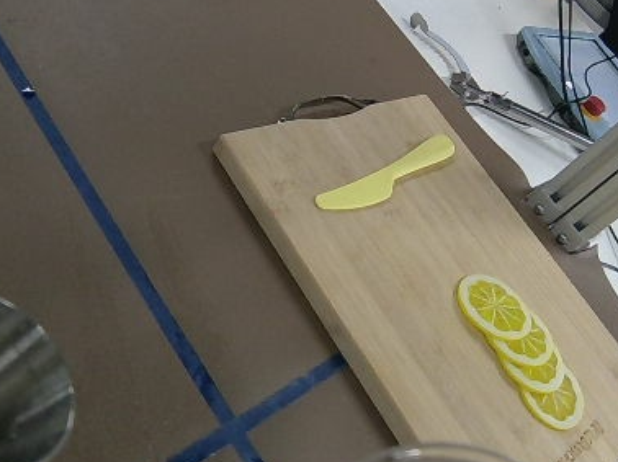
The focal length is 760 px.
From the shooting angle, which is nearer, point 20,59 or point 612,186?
point 20,59

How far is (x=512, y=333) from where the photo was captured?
0.530 m

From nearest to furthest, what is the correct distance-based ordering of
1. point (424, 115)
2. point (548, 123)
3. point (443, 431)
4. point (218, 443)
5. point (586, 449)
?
1. point (218, 443)
2. point (443, 431)
3. point (586, 449)
4. point (424, 115)
5. point (548, 123)

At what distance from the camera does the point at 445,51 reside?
977 millimetres

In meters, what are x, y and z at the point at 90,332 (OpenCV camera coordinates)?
(-0.115, 0.053, 0.416)

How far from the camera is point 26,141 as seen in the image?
0.463 m

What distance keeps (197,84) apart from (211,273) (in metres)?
0.163

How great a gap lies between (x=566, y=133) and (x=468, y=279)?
19.20 inches

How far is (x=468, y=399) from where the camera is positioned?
1.620ft

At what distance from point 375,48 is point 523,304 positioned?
0.955 feet

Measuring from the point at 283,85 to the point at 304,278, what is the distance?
0.191 meters

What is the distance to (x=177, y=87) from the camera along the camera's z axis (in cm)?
55.0

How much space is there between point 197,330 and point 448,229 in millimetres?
225

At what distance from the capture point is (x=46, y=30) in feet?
1.707

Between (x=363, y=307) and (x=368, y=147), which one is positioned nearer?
(x=363, y=307)

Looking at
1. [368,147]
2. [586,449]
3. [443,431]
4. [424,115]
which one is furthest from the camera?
[424,115]

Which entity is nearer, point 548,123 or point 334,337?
point 334,337

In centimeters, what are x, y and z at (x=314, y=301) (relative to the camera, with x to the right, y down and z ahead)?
(0.4, 4.5, 49.1)

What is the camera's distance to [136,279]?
1.464 feet

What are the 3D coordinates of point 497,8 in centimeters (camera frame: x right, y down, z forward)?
(29.5, -34.7, 114.1)

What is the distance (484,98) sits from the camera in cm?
93.5

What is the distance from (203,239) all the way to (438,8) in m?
0.691

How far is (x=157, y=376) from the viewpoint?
420 millimetres
